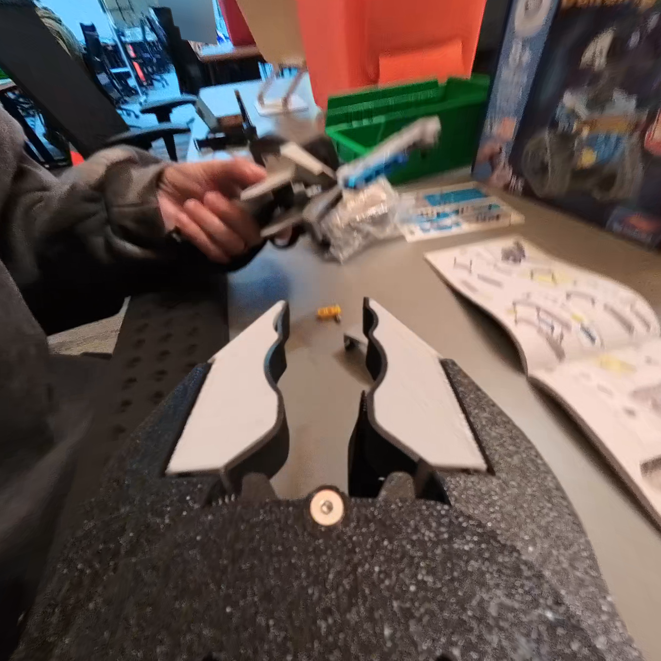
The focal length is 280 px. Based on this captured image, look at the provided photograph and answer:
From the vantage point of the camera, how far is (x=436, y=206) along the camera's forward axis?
0.426m

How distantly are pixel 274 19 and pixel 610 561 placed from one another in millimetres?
1346

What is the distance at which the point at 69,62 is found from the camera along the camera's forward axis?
3.187 ft

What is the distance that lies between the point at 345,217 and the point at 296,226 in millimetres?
87

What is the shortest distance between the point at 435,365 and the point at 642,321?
0.894 feet

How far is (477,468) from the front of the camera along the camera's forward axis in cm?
6.2

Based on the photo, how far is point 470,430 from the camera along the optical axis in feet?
0.230

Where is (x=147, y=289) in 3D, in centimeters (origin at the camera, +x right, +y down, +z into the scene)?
(-19.9, -4.4, 30.2)

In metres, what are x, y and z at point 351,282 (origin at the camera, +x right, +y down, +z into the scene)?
(0.024, -0.055, 0.320)

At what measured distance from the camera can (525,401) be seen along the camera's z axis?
0.212 m

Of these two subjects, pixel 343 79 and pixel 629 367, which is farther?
pixel 343 79

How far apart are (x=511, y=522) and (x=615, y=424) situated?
0.203 meters

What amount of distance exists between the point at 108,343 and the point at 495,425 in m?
1.534

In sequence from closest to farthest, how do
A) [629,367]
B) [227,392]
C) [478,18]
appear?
[227,392], [629,367], [478,18]

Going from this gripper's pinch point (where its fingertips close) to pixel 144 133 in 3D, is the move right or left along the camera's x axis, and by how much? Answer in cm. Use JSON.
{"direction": "left", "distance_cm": 53.8}

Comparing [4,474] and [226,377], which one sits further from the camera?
[4,474]

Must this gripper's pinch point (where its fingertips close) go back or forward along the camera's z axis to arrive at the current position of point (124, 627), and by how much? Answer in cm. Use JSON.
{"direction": "back", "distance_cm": 11.4}

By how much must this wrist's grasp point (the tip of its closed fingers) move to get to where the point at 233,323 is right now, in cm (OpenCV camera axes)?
(-10.0, 0.8, 13.5)

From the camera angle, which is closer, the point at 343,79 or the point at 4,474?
the point at 4,474

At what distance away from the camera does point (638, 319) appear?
236 mm

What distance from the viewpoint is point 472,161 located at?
474 millimetres

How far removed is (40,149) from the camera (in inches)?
118.51

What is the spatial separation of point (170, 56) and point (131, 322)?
351.4 centimetres

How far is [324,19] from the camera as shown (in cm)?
59.3

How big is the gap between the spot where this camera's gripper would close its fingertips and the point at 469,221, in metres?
0.337

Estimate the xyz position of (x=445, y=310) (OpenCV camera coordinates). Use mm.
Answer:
(116, -21, 281)

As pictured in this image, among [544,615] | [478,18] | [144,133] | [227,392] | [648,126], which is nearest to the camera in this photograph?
[544,615]
